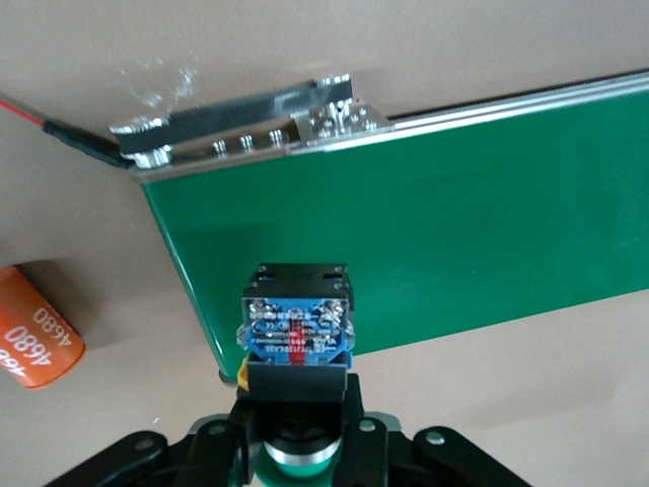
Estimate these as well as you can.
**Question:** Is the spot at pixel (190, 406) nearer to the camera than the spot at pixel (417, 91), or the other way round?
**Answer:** The spot at pixel (417, 91).

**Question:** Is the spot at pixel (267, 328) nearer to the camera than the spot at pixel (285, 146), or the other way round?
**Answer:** The spot at pixel (267, 328).

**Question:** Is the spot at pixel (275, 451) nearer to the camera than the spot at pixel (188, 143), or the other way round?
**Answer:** The spot at pixel (275, 451).

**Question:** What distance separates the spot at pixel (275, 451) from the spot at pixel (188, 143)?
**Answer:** 14.9 centimetres.

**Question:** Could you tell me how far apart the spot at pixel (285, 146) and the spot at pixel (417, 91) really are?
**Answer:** 11.4 centimetres.

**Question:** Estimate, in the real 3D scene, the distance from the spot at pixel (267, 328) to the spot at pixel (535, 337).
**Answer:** 37.1 centimetres.

